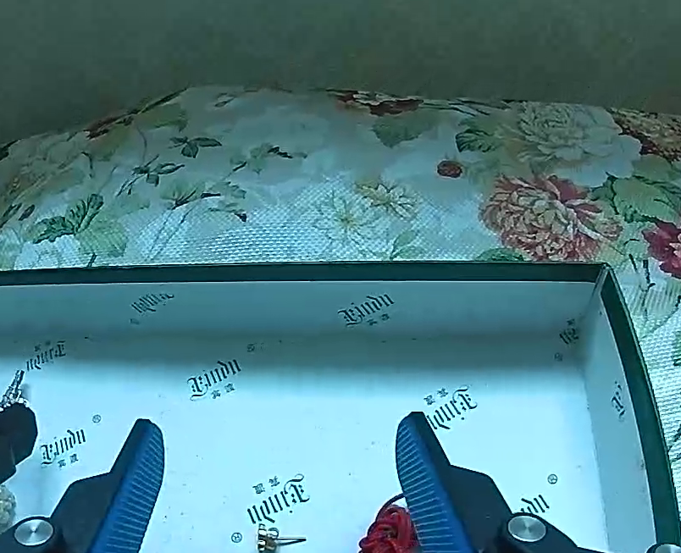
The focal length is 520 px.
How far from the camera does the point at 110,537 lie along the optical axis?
0.240 feet

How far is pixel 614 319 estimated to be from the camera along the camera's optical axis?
14.1 centimetres

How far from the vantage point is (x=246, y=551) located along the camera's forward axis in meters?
0.130

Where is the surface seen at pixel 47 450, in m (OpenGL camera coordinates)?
(-0.100, -0.060, -0.151)

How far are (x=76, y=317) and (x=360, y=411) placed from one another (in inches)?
4.25

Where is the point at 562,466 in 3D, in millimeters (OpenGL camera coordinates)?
(70, -57, -142)

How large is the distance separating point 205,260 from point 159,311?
4.7cm

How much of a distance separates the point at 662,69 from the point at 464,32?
176 millimetres

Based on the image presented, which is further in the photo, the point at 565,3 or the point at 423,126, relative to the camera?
the point at 565,3

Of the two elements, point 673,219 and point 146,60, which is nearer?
point 673,219

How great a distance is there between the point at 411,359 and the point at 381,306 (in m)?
0.022

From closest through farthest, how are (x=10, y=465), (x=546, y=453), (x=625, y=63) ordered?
(x=10, y=465) < (x=546, y=453) < (x=625, y=63)

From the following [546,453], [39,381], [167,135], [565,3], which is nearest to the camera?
[546,453]

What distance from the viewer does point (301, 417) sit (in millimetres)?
159

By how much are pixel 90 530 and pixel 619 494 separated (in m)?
0.135

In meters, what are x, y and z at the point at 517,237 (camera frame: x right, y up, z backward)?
(0.083, 0.019, -0.234)

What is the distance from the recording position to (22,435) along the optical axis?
5.21 inches

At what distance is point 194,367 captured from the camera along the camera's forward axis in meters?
0.172

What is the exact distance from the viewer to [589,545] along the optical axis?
0.124 meters

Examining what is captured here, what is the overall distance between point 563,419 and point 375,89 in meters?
0.282

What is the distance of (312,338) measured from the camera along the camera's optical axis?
174mm

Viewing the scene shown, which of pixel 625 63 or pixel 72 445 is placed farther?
pixel 625 63

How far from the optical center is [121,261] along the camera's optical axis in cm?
21.7
